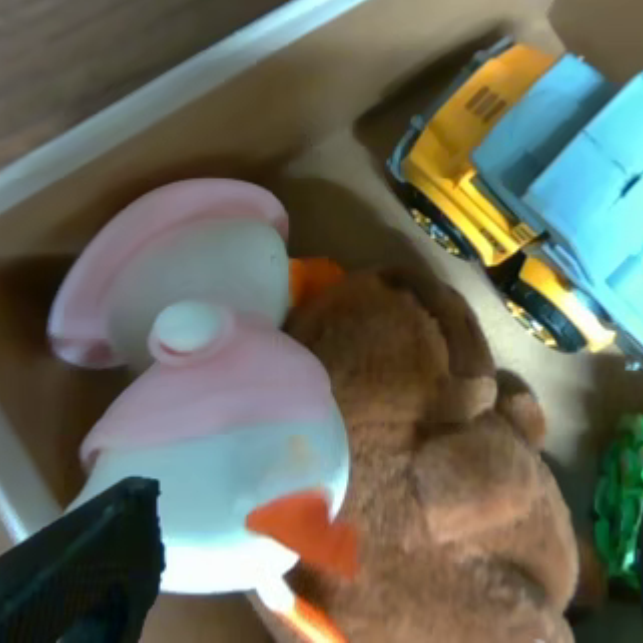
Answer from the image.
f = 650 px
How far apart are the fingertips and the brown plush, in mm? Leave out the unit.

57

